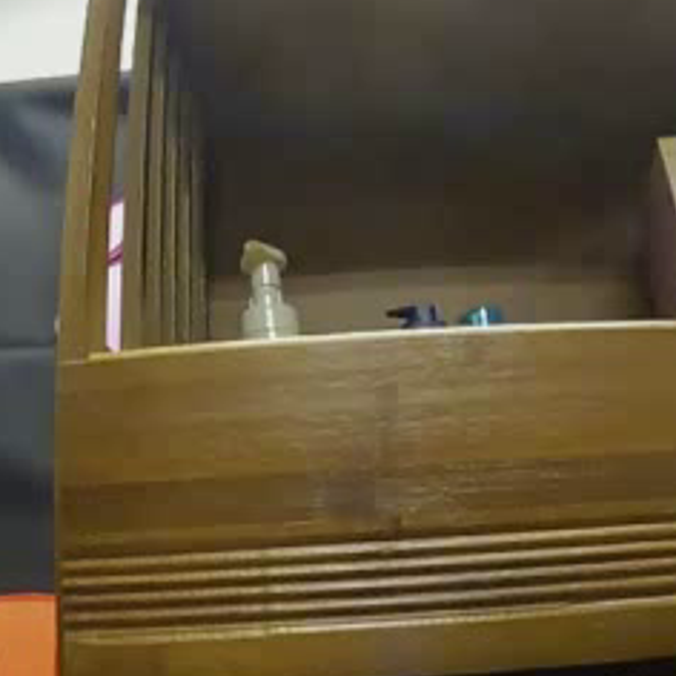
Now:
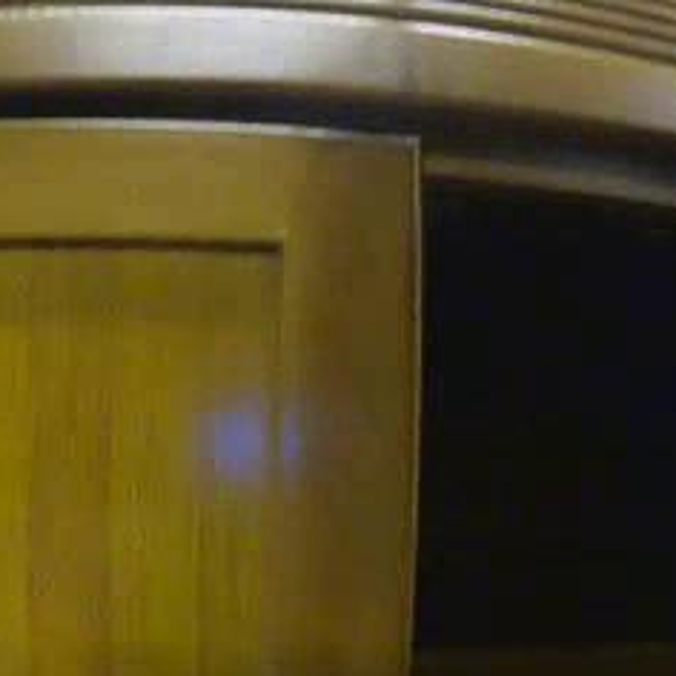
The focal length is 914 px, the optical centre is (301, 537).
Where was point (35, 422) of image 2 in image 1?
out of view
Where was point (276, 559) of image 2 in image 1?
out of view
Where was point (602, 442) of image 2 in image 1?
out of view
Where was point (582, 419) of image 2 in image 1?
out of view
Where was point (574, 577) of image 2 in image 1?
out of view
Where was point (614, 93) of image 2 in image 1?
out of view
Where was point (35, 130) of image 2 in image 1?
out of view
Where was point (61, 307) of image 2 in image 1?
out of view
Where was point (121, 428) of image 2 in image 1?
out of view
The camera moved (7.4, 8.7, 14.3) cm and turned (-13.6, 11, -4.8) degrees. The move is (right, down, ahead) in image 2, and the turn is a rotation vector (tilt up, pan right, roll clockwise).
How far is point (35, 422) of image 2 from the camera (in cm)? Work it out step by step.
Same point in image 1: out of view, so can't triangulate
Depth by eye: about 18.0 cm
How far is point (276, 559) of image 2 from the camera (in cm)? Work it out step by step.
Same point in image 1: out of view, so can't triangulate
Depth by eye: about 19.4 cm
